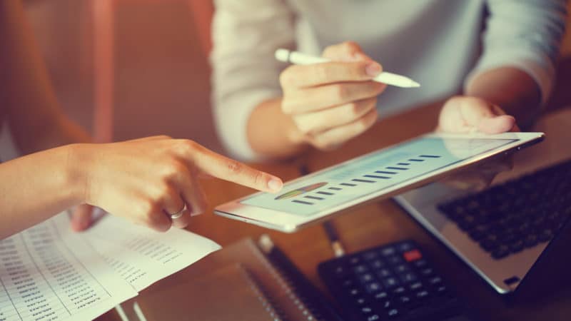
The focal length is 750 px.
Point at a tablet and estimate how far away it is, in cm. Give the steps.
Pixel: (371, 178)
Edges: (217, 212), (539, 133)
Size in pixels = √((539 - 217)² + (212 - 133)²) = 332 px
Real size ≈ 27.0 cm
Depth = focal length · real size / size in pixels = 750 · 27.0 / 332 = 61.0 cm
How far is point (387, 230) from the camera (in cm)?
75.7
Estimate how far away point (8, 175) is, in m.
0.62
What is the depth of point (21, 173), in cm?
61.9
